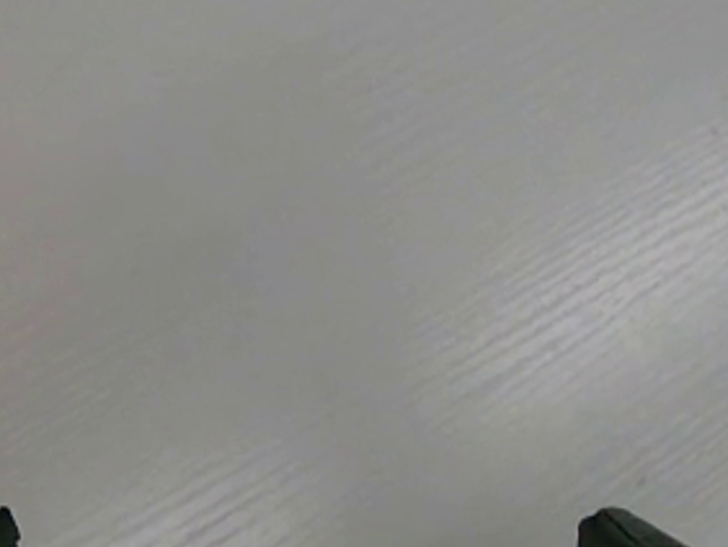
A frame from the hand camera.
i need the depth for the spot at pixel (156,261)
No need to be exact. Spell it out.

twenty-seven centimetres

I'm wondering how far the spot at pixel (667,243) is from the spot at pixel (156,261). No need to be exact. Spell it out.

fourteen centimetres

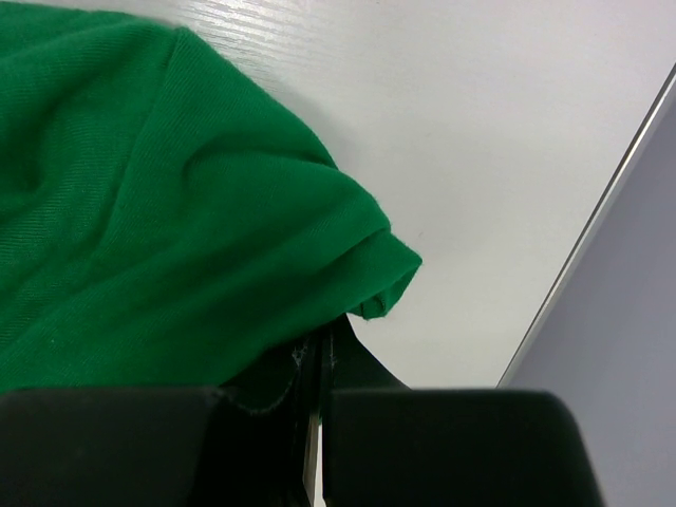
i need the depth for the spot at pixel (184,427)
No need to be exact. Spell it out.

three centimetres

I'm wondering how far the spot at pixel (343,386) is from the spot at pixel (184,427). No need to be exact. Spell it out.

five centimetres

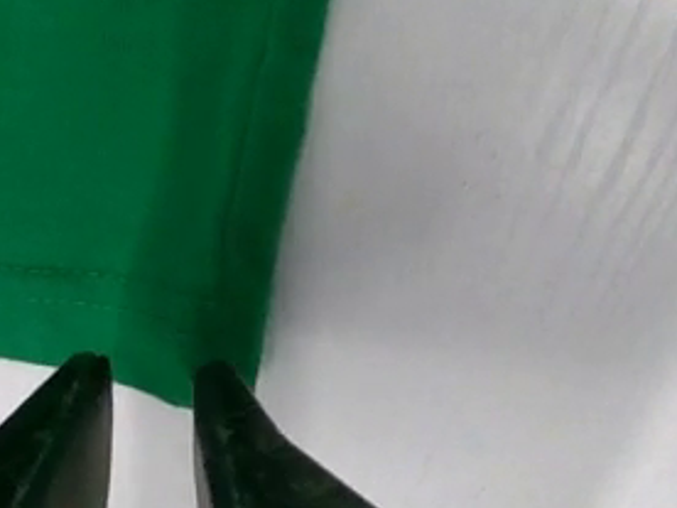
i need the depth for the spot at pixel (638,177)
No need to be exact. Spell it out.

fourteen centimetres

I'm wondering how far the spot at pixel (38,447) is from the spot at pixel (663,337). No need to be exact. Spell it out.

ten centimetres

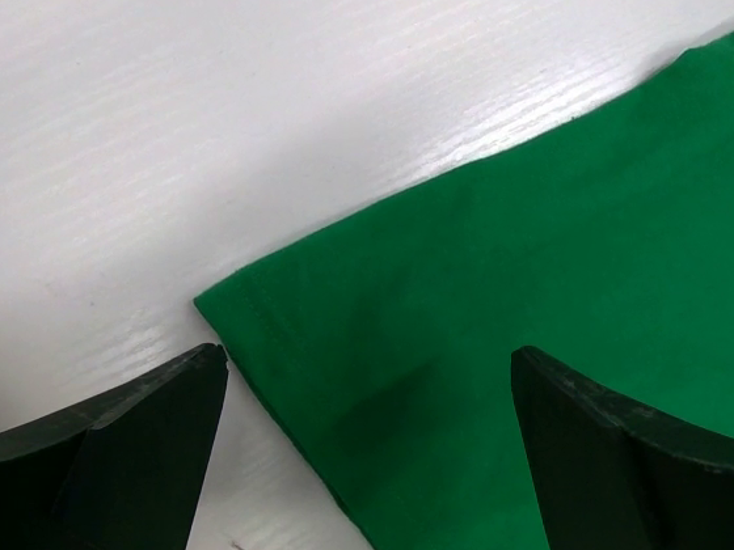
i need the depth for the spot at pixel (544,549)
No need to be exact. Spell it out.

eighteen centimetres

I'm wondering how far the spot at pixel (236,290) is from the spot at pixel (544,549). No need to be exact. Spell it out.

fourteen centimetres

